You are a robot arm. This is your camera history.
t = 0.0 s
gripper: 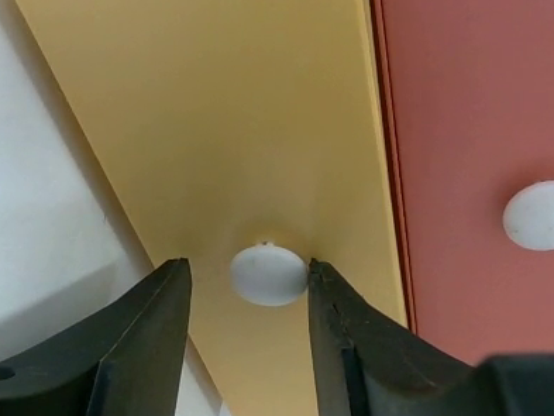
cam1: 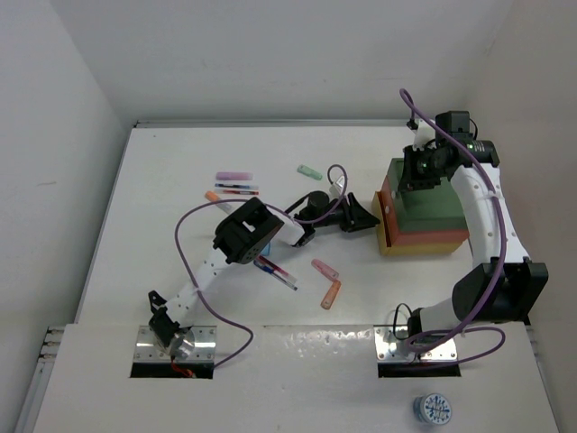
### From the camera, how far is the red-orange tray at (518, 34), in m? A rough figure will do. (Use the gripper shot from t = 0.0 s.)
0.11 m

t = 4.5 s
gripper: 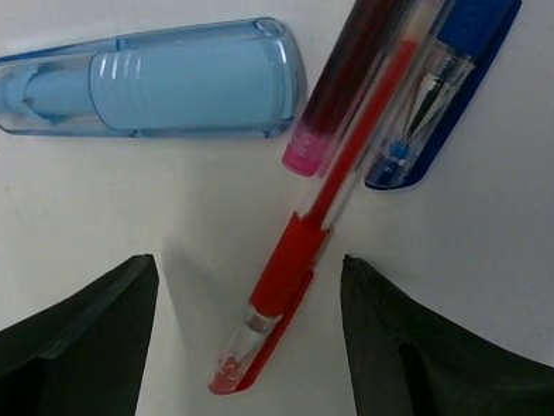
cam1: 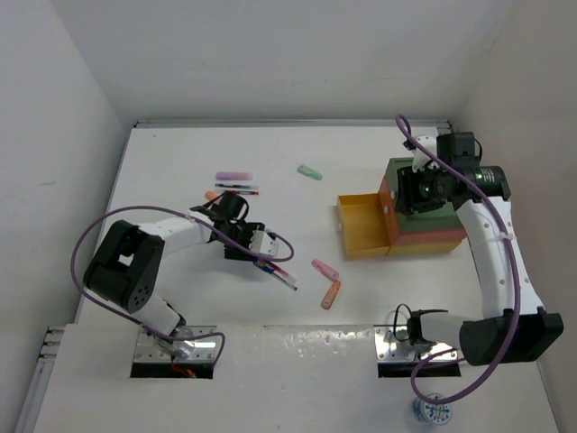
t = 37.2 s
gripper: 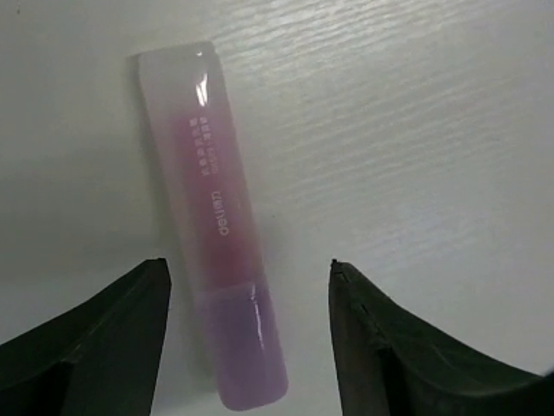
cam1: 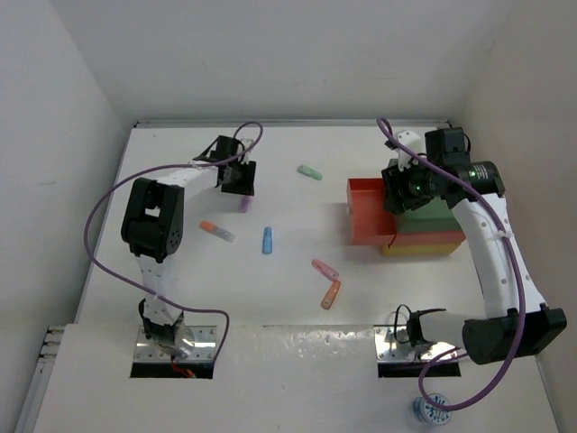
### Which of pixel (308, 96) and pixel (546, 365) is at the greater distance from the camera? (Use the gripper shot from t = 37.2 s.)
pixel (546, 365)

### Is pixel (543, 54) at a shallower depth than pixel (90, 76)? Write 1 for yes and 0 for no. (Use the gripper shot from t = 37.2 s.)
0

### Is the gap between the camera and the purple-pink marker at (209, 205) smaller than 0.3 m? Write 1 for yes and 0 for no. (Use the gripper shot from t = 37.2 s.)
1

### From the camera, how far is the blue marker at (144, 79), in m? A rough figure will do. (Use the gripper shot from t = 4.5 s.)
0.13 m

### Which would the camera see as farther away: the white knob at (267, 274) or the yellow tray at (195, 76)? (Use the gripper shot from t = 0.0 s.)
the white knob

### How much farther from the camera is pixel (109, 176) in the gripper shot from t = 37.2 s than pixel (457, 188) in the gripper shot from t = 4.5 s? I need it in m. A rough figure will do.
0.03 m

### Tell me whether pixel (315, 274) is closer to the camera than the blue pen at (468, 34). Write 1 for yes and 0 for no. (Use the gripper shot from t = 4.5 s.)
0

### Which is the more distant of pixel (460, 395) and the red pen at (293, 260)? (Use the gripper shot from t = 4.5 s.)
the red pen at (293, 260)

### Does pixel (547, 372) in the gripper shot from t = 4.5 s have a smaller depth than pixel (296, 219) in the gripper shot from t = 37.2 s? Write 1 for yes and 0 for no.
1

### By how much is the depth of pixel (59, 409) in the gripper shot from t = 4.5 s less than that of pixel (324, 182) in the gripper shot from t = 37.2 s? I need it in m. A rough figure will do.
0.10 m

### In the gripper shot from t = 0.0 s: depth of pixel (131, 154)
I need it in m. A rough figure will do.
0.13 m

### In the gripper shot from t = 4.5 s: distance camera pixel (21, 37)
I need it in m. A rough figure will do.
0.14 m

